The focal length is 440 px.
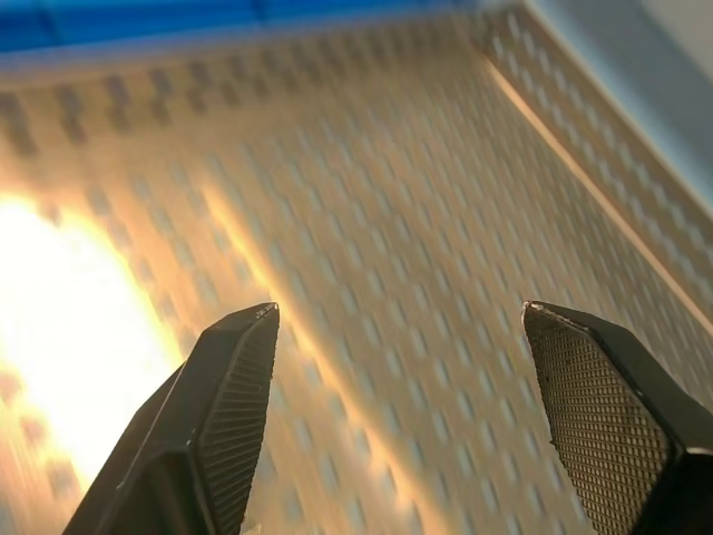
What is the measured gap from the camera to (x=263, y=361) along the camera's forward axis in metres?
0.09

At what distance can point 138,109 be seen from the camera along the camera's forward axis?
19.0 centimetres

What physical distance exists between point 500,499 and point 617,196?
23.5cm

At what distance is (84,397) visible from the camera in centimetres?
13.9

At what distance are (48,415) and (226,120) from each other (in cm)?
14.1

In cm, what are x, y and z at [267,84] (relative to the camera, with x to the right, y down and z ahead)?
(-4.2, -9.5, 22.6)

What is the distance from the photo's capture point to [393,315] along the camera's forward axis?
0.20 m

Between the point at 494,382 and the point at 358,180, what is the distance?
0.393 feet

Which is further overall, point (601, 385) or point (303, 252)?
point (303, 252)

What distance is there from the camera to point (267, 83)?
226 millimetres

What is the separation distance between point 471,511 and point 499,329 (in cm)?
8.6

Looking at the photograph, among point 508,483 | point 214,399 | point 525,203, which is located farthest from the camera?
point 525,203

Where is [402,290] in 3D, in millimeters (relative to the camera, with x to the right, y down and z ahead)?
(25, 11, 208)

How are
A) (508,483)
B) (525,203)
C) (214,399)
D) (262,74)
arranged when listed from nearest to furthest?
(214,399)
(508,483)
(262,74)
(525,203)

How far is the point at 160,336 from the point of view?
0.16 meters

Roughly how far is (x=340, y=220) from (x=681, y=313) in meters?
0.25

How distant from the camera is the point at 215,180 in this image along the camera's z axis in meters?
0.19

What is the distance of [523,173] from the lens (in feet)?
0.94

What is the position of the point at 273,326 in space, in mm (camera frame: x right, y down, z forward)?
(-17, 13, 101)

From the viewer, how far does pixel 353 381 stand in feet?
0.59

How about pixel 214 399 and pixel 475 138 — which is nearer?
pixel 214 399

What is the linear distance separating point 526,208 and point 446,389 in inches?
5.41

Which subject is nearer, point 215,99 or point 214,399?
point 214,399
